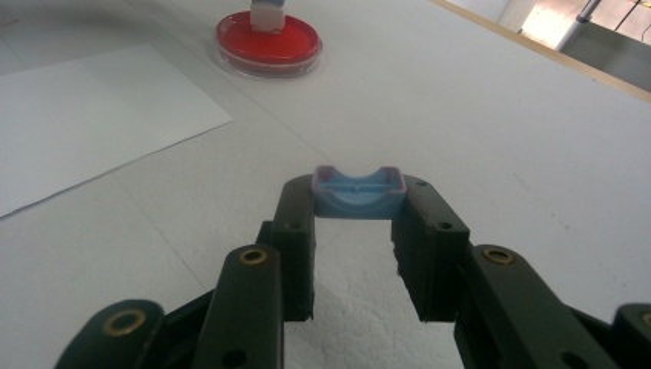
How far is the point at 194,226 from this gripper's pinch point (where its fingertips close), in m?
0.08

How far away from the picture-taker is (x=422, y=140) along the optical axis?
0.21 meters

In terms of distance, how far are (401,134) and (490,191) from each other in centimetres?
6.3

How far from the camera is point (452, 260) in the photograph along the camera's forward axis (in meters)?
0.07

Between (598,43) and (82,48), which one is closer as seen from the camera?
(82,48)

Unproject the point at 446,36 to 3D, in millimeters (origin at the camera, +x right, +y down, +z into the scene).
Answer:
(122, -149, 335)

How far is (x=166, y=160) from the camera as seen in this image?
0.554 ft

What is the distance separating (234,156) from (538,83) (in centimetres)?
27.7

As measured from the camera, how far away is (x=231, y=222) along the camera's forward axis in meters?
0.15

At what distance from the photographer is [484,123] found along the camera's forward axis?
9.43 inches

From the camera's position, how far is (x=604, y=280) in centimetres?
16.3

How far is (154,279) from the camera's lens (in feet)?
0.42

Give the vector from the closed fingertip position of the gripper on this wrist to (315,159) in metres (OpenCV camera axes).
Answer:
(-0.014, -0.020, 0.075)

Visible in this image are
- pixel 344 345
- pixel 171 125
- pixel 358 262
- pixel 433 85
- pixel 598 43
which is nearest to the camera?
pixel 344 345

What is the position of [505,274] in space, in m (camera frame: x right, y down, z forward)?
(0.031, 0.016, 0.058)

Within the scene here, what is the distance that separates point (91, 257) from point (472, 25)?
40.2cm

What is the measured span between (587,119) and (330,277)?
0.26 m

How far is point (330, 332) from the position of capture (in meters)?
0.13

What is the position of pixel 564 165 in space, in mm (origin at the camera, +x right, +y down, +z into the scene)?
(161, -13, 222)

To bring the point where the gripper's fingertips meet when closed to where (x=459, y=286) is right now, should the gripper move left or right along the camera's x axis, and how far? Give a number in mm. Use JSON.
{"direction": "right", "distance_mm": 19}

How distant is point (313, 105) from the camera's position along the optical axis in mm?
221

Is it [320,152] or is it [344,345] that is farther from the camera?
[320,152]

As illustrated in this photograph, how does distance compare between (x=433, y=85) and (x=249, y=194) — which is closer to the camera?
(x=249, y=194)

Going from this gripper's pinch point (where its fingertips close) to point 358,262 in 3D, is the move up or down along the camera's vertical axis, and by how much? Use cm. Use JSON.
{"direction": "down", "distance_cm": 2.8}

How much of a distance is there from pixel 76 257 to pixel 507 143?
25.0cm

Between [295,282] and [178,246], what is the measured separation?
9.2 cm

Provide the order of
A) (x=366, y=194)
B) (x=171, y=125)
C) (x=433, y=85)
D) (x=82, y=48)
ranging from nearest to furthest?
(x=366, y=194)
(x=171, y=125)
(x=82, y=48)
(x=433, y=85)
